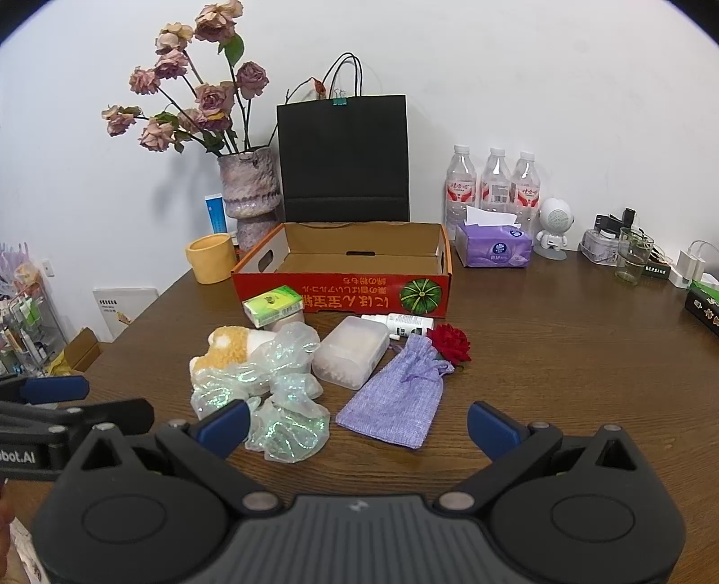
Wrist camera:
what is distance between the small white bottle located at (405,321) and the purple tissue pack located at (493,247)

28.4 cm

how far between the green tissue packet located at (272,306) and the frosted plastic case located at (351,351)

11.7 cm

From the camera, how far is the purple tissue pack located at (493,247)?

58.6 cm

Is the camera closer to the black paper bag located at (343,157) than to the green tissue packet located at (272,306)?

No

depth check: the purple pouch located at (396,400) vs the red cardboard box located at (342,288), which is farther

The red cardboard box

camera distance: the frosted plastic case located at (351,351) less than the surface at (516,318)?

Yes

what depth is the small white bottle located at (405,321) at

43.4 cm

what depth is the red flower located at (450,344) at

38.6 cm

